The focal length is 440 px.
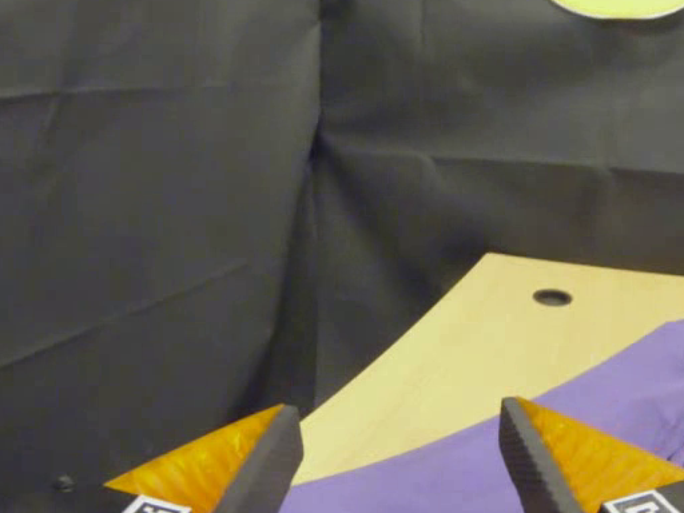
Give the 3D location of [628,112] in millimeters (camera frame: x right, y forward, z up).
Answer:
(477, 560, 266)

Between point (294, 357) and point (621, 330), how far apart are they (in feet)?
2.806

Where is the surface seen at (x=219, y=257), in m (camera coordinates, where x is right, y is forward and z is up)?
(-0.252, 0.854, -0.005)

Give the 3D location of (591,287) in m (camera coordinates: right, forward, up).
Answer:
(0.385, 0.585, -0.065)

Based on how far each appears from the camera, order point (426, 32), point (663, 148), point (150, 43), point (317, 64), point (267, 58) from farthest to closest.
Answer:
point (317, 64) → point (267, 58) → point (426, 32) → point (150, 43) → point (663, 148)

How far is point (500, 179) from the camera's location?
75.2 cm

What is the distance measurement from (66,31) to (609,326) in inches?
38.29

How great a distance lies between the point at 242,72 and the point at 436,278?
26.00 inches

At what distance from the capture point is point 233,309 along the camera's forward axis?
89.5cm

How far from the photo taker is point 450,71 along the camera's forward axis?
749mm

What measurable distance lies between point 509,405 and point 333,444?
24.7 cm

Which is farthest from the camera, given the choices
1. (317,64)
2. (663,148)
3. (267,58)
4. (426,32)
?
(317,64)

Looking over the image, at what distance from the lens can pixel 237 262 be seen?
2.920 feet

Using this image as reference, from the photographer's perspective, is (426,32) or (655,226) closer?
(655,226)

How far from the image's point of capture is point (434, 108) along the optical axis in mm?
796

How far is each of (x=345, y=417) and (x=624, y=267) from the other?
23.42 inches

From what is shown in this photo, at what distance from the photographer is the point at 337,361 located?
4.045 ft

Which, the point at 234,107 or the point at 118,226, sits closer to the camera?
the point at 118,226

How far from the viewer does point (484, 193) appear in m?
0.781

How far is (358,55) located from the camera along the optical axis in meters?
0.868

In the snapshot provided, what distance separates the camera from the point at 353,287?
42.79 inches

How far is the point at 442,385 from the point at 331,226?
701mm
